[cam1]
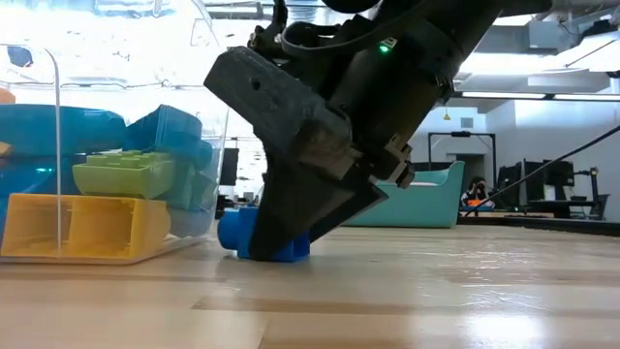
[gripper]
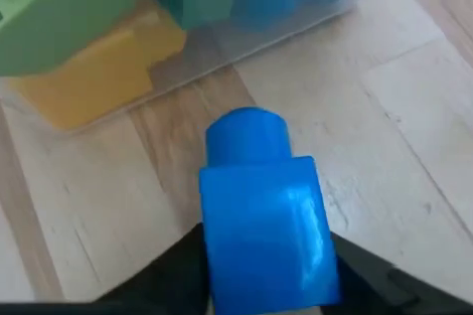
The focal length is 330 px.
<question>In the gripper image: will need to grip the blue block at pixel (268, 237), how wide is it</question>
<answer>Looks like 3.2 cm.</answer>
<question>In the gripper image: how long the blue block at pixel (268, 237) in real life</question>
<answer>Maybe 5.7 cm.</answer>
